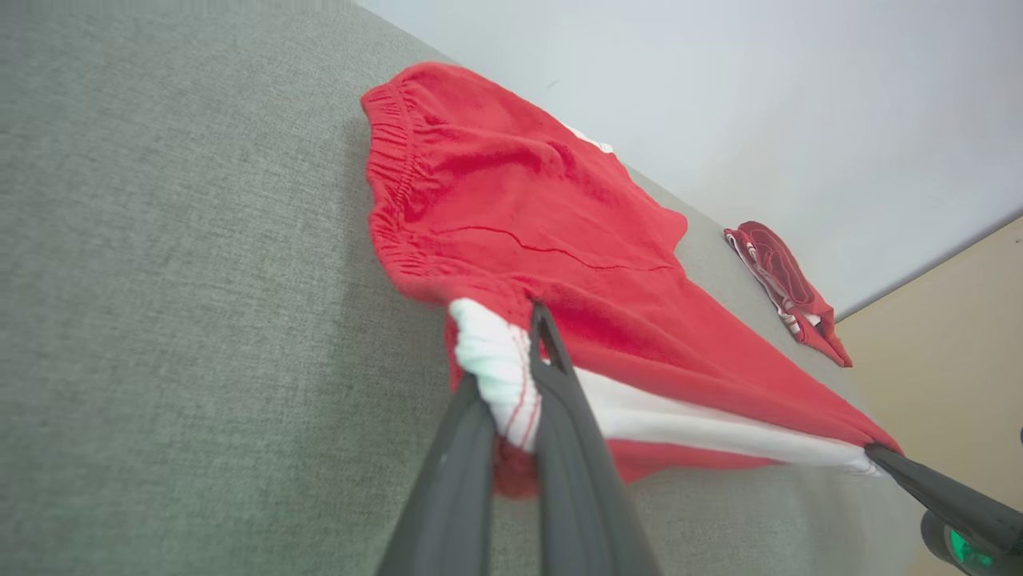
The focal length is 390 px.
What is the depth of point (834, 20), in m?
0.556
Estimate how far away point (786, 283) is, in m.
0.487
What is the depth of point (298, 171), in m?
0.163
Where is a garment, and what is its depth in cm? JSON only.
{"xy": [804, 310], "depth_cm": 46.1}
